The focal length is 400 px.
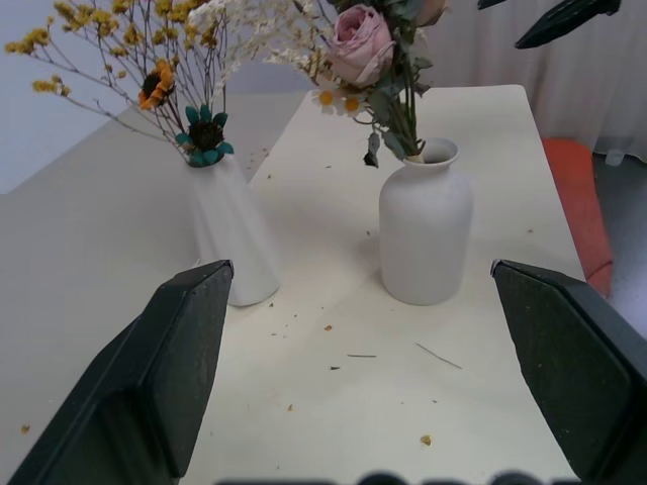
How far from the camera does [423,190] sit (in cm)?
30.1

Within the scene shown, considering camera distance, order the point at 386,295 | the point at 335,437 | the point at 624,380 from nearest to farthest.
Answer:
the point at 624,380, the point at 335,437, the point at 386,295

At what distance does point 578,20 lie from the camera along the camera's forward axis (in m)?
0.270

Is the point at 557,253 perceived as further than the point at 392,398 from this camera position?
Yes

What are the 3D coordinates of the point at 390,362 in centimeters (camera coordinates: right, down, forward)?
(5.4, 9.4, 31.9)

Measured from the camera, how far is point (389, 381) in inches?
12.09

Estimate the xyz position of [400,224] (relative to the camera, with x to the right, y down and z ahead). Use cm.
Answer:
(6.1, -1.6, 31.5)

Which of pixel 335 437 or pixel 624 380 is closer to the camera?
pixel 624 380

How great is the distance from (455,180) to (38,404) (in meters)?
0.383

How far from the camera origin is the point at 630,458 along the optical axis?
62mm

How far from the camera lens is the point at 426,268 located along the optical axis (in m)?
0.331

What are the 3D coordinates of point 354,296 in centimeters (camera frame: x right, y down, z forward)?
(2.9, 4.8, 37.7)

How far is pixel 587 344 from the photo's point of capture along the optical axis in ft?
0.222

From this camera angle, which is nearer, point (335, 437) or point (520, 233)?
point (335, 437)

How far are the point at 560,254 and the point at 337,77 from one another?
0.288 metres

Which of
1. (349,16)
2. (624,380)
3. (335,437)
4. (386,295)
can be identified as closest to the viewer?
(624,380)

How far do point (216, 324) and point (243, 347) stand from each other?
0.270 metres

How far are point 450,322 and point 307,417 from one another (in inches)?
5.63

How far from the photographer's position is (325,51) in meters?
0.238

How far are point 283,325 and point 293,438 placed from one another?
103 millimetres

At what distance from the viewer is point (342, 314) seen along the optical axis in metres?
0.362

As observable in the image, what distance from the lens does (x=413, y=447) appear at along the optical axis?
26.8 cm

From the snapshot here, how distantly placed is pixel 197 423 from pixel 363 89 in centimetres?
22.3
